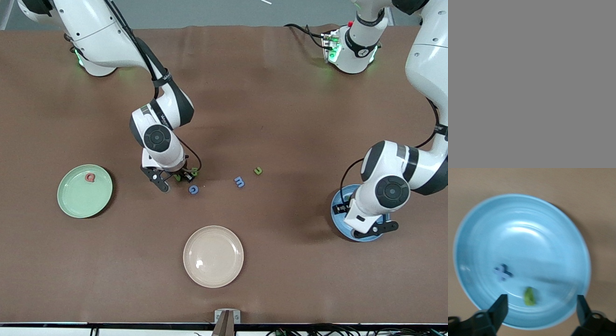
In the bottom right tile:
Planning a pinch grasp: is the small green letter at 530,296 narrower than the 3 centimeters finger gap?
yes

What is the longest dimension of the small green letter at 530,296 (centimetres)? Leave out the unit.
2.7

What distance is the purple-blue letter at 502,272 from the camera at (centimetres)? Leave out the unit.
21.4

